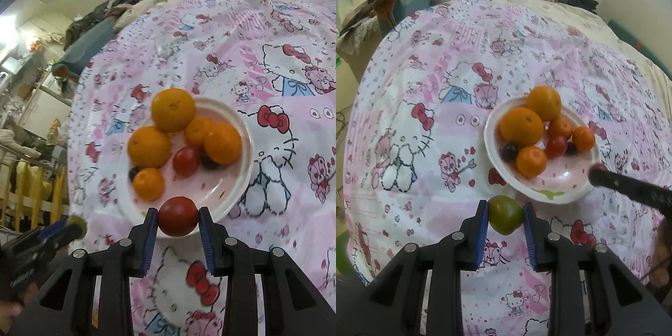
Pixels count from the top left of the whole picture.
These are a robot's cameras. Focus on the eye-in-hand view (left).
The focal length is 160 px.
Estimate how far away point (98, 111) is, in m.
0.346
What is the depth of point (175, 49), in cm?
29.4
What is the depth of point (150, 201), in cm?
21.7
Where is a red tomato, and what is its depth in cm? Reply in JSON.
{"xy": [178, 215], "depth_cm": 11.1}
